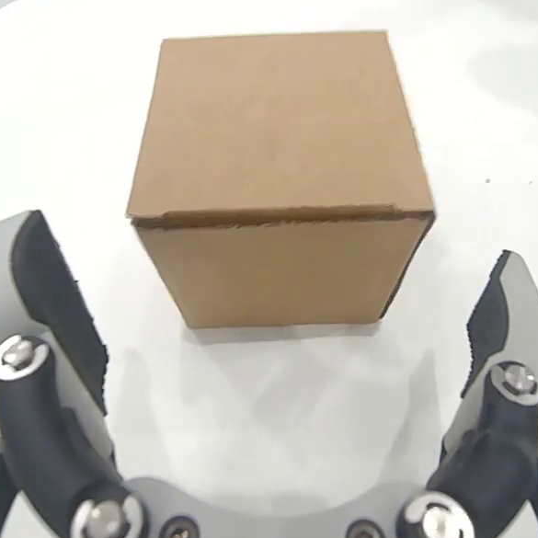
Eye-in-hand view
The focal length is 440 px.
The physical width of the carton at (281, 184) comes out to 3 in.
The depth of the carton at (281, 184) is 5 in.
